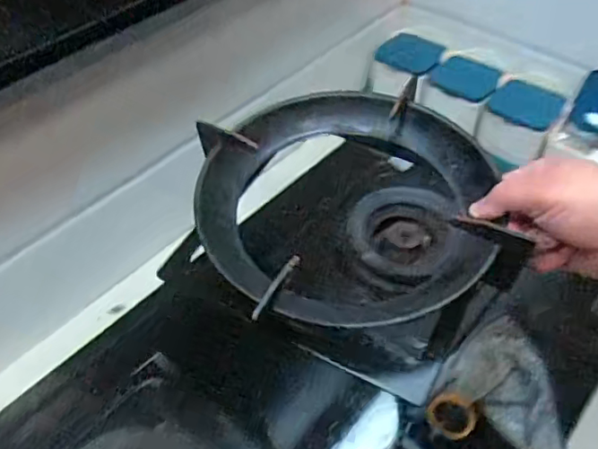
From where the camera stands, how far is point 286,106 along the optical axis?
519mm

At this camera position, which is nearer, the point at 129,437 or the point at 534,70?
the point at 129,437

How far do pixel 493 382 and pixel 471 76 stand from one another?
1.563ft

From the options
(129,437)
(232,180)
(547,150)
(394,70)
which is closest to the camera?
(232,180)

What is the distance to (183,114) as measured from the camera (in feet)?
2.705

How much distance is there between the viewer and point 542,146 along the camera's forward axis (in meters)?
0.771

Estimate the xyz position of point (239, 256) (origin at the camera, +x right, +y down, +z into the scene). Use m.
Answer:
(-0.045, 0.024, 0.426)

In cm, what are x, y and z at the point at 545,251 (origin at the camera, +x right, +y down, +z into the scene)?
(18.0, 2.0, 41.1)

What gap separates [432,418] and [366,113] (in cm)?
28.6

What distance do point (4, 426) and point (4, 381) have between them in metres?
0.107

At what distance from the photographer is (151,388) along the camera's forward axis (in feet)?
1.882

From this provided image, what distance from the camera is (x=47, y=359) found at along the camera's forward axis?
672 mm

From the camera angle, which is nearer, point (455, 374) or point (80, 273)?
point (455, 374)

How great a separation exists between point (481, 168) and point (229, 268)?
23.2 cm

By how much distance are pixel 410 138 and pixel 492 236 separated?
13.8 centimetres

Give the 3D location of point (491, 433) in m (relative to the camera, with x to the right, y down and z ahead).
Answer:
(0.186, 0.201, 0.543)

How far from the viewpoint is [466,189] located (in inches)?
19.23

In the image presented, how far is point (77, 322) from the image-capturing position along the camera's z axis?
0.702 metres

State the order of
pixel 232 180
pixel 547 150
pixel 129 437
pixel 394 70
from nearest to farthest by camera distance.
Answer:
pixel 232 180
pixel 129 437
pixel 547 150
pixel 394 70

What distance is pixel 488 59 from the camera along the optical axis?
858 mm

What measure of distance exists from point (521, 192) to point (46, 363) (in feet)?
1.844

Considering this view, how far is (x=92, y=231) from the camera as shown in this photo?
0.806 metres
